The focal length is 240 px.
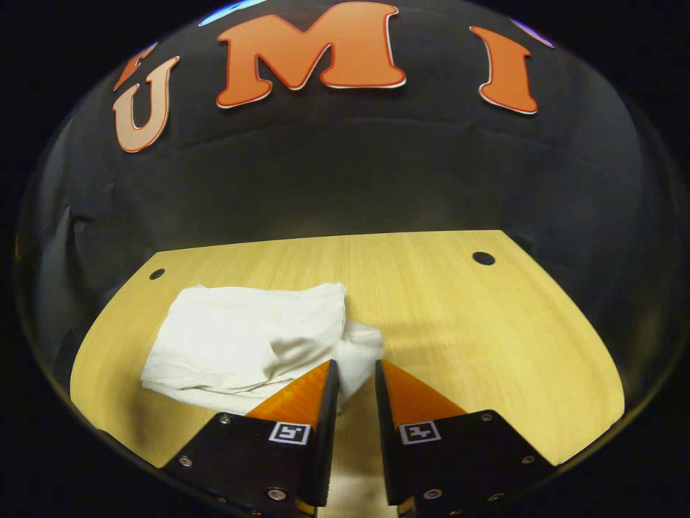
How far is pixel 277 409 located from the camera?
0.268 ft

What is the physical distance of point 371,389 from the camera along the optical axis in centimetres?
21.6

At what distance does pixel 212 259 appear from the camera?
544 mm

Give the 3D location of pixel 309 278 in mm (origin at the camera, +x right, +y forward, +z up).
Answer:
(-69, 438, -42)

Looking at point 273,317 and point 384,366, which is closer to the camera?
point 384,366

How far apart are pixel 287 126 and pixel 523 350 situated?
1.910ft

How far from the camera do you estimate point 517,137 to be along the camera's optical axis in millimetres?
323

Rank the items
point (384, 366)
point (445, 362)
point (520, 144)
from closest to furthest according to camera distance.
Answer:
point (384, 366) → point (445, 362) → point (520, 144)

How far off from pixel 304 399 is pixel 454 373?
0.218 metres

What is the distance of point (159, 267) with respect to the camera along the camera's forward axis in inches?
21.03

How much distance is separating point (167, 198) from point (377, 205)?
566 millimetres

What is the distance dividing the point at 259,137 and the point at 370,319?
0.436 m

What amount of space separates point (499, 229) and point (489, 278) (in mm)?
245

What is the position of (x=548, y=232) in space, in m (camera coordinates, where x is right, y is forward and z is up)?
(0.566, 0.450, 0.089)

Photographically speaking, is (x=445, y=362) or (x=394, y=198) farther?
(x=394, y=198)

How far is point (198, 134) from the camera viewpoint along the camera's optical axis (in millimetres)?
358

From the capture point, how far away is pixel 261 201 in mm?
494

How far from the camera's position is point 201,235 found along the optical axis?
1.826ft

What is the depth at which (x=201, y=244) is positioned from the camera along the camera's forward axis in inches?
22.74

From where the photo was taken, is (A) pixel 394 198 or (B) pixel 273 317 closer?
(B) pixel 273 317

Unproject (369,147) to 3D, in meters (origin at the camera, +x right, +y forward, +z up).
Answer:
(0.045, 0.396, 0.246)

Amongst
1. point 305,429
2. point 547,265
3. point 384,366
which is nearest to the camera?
point 305,429

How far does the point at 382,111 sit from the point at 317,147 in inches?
5.85
